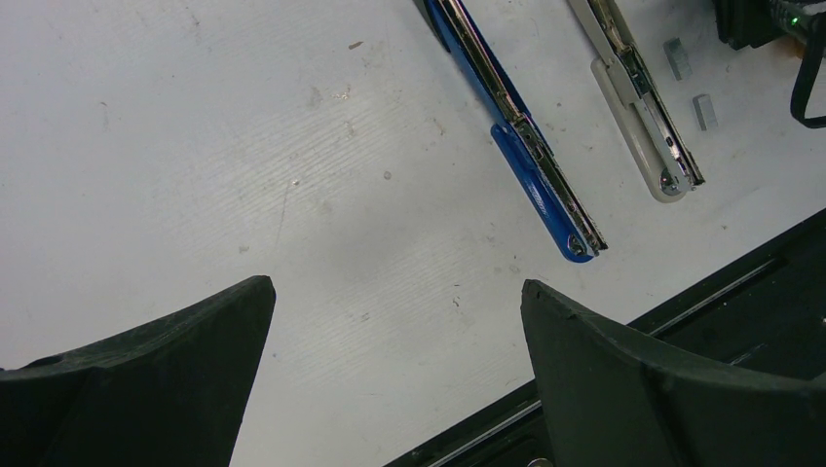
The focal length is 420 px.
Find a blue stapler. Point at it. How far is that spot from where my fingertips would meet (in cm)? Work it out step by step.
Where the fingertips would meet: at (396, 286), depth ≈ 14.9 cm
Blue stapler: at (517, 135), depth ≈ 34.9 cm
Ahead = object depth - fingertip depth = 34.9 - 14.9 = 20.0 cm
Right of the fingertips ≈ 9.4 cm
Down from the fingertips ≈ -10.2 cm
Straight-line distance = √(ahead² + right² + down²) = √(20.0² + 9.4² + (-10.2)²) = 24.3 cm
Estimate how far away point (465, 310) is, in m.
0.39
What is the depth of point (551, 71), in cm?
37.2
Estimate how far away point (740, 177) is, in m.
0.41
